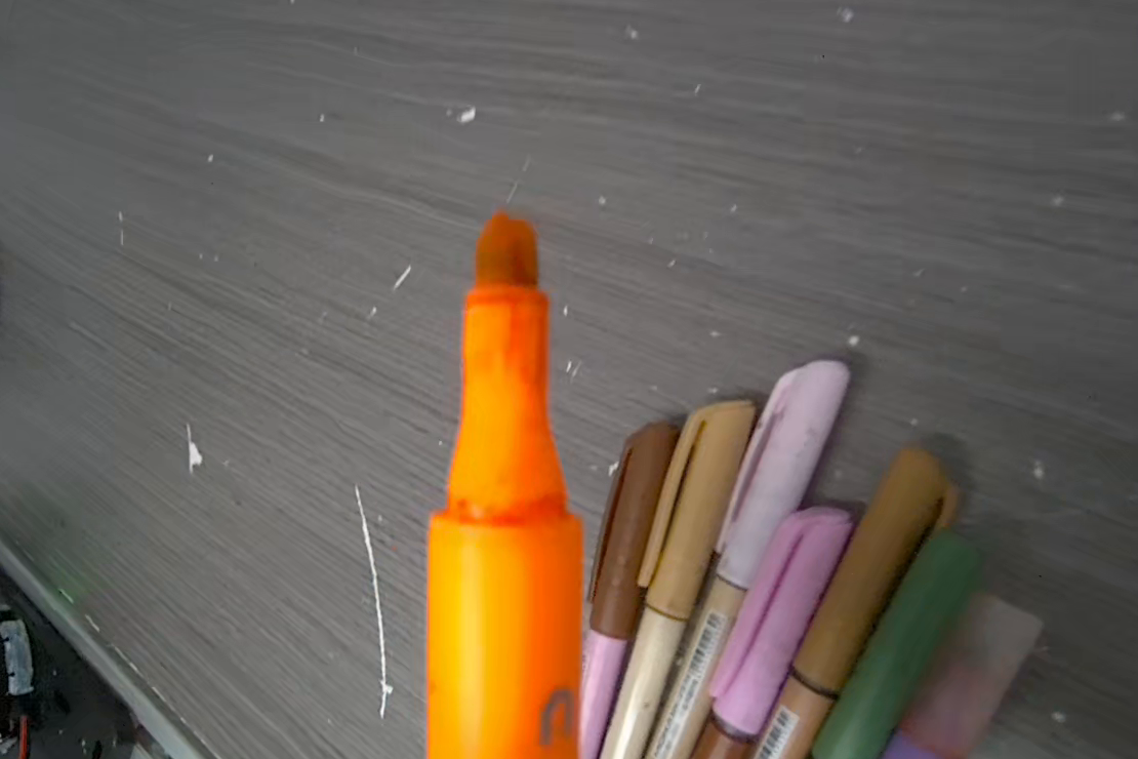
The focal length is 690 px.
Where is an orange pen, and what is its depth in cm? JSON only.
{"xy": [503, 599], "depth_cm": 6.3}
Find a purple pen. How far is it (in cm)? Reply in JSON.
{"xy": [947, 719], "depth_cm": 15.5}
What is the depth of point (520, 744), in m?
0.063
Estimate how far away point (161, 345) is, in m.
0.327
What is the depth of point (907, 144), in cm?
17.8
